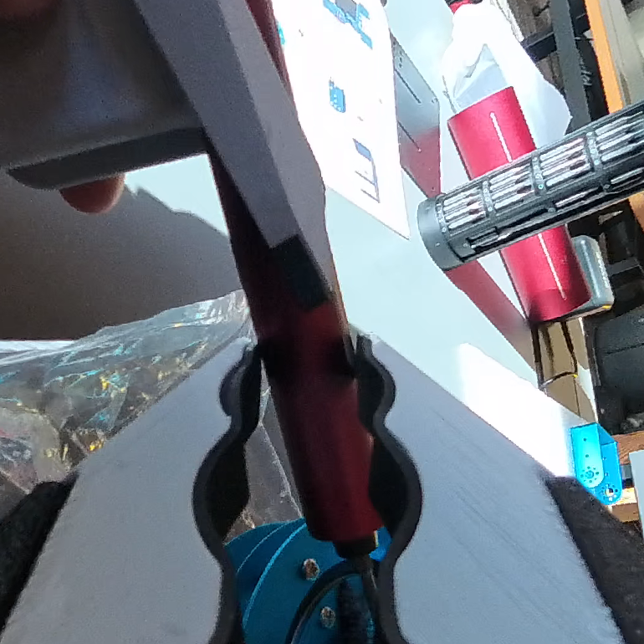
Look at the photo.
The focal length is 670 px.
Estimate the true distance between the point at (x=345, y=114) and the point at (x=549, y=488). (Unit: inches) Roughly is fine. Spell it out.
Sixteen inches.
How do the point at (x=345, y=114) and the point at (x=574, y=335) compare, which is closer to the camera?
The point at (x=345, y=114).
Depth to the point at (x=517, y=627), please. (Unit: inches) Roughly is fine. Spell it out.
Three inches.
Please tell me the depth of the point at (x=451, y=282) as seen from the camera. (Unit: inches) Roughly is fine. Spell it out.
Twenty-one inches.
